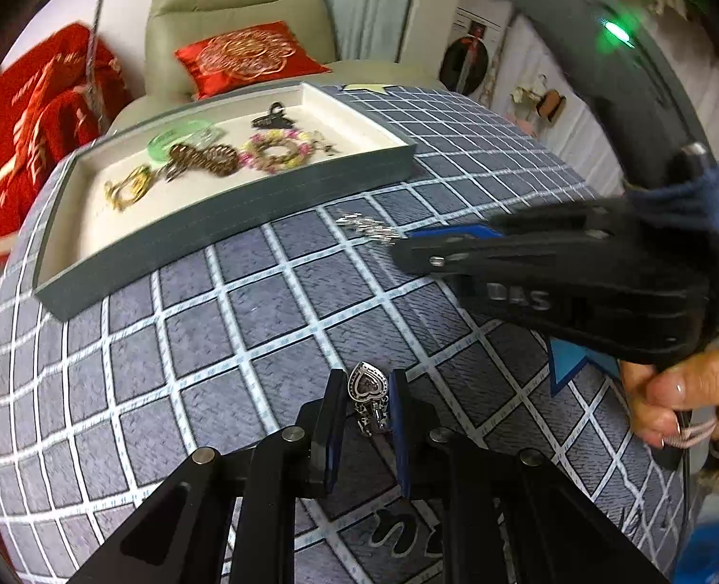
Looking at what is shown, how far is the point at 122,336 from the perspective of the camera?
122mm

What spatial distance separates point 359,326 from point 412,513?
9.3cm

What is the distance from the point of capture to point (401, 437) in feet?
0.26

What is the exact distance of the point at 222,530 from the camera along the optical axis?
5.0 cm

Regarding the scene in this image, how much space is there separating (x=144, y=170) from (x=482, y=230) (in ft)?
0.85

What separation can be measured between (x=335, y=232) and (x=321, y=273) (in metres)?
0.03

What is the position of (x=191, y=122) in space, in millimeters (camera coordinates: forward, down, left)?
(243, -186, 183)

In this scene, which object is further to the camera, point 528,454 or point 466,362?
point 466,362

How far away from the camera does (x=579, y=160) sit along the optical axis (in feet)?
5.10

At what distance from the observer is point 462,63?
126.5 centimetres

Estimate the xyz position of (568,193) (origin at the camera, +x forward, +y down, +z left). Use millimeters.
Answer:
(296, -131, -269)

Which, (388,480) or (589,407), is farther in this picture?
(589,407)

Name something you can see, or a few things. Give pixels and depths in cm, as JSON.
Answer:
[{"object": "star clip", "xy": [368, 225], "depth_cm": 19.1}, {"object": "silver heart pendant", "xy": [368, 389], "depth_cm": 12.5}]

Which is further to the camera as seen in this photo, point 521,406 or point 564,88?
point 564,88

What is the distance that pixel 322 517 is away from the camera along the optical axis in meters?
0.09

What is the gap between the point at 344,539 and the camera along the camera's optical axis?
87 millimetres

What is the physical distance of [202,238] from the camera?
15.8cm

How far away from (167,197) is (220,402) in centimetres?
16.5
